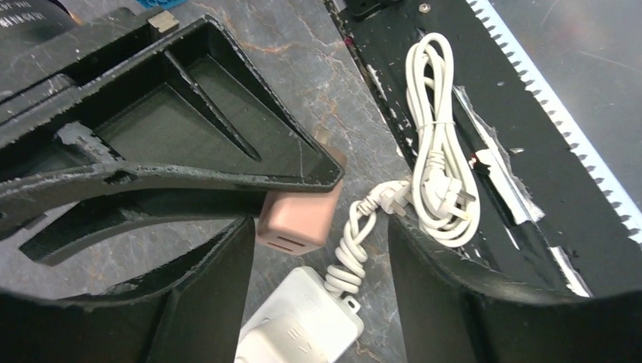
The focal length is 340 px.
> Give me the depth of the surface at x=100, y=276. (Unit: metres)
0.415 m
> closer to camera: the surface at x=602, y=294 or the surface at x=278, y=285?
the surface at x=602, y=294
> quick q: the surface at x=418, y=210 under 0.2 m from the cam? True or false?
false
